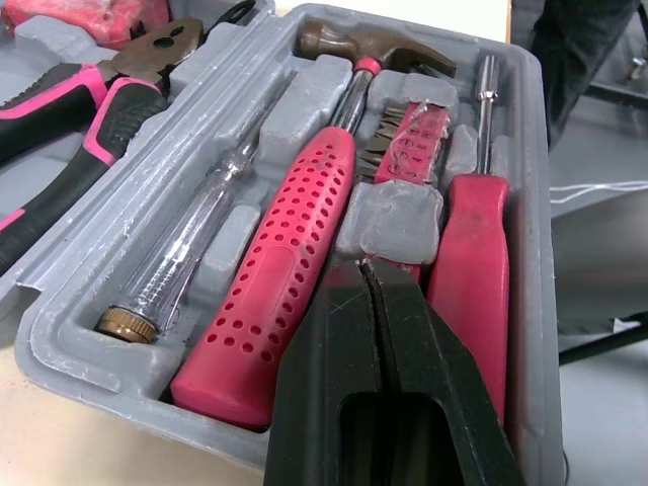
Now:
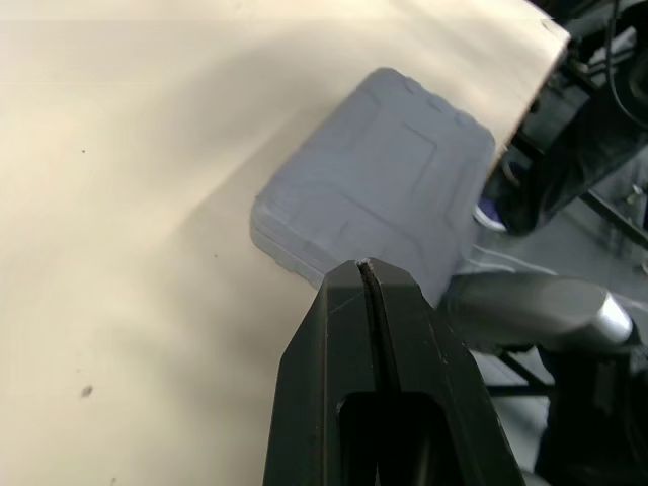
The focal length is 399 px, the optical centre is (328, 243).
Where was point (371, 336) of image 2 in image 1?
on the gripper
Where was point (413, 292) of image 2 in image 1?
on the gripper
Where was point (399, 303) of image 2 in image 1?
on the gripper
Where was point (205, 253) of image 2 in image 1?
out of view
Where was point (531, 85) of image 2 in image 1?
out of view
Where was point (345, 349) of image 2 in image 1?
on the gripper
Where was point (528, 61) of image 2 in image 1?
out of view
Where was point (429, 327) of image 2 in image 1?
on the gripper
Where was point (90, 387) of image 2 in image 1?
out of view
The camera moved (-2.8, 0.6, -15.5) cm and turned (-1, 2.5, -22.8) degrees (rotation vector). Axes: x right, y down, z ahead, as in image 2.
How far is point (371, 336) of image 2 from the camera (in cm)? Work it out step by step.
Match in image 1: it moves with the camera, so can't triangulate
Depth ≈ 6.5 cm
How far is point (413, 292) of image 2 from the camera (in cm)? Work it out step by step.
Match in image 1: it moves with the camera, so can't triangulate
Depth ≈ 7.2 cm
